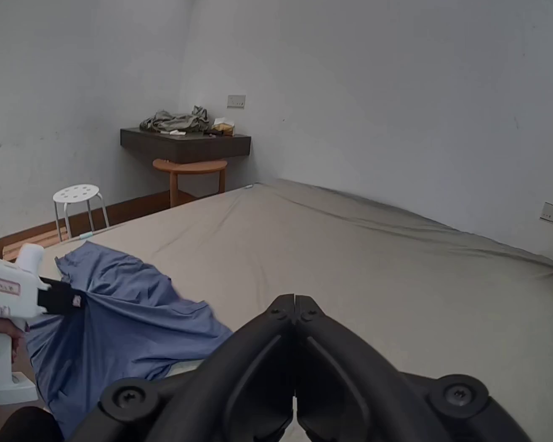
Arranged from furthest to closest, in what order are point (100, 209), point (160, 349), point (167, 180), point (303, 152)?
point (167, 180) → point (100, 209) → point (303, 152) → point (160, 349)

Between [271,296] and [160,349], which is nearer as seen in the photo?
[160,349]

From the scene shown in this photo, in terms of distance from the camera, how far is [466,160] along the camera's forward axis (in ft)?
3.09

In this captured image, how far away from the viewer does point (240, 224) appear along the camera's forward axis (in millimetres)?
912

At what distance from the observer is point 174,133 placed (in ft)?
4.53

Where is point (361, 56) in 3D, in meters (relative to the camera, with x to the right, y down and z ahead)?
(0.466, -0.914, 1.063)

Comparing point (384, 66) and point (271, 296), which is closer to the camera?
point (271, 296)

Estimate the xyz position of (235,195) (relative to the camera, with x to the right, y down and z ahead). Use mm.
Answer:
(-207, -126, 1203)

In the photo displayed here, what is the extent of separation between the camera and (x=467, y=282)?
2.081 ft

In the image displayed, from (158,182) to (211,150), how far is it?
3.589 feet

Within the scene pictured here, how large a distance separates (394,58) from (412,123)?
376 mm

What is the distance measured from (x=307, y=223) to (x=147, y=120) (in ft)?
4.83

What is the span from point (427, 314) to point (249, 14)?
2.05m

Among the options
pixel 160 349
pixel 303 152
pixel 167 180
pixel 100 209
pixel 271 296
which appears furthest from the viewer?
pixel 167 180

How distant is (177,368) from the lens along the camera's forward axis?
36.1cm

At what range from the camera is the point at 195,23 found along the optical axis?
5.333ft

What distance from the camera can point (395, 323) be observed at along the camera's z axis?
0.50 meters

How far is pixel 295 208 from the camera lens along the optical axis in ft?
3.67

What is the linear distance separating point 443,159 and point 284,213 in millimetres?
873

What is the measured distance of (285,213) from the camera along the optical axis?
3.488 feet

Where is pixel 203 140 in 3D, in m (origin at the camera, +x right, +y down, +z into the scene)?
(-0.436, -0.467, 1.316)

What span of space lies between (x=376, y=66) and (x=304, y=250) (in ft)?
3.50
